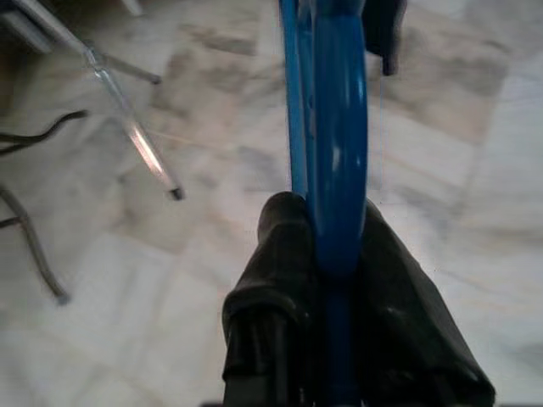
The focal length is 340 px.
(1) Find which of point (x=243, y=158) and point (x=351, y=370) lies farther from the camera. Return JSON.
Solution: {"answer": "point (x=243, y=158)"}
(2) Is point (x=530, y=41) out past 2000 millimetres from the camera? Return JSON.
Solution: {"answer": false}
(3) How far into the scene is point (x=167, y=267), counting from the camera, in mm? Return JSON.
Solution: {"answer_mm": 835}
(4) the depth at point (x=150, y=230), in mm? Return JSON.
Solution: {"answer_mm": 886}
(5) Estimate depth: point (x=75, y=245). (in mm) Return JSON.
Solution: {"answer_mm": 926}
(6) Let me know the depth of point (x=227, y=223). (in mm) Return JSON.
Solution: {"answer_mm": 841}
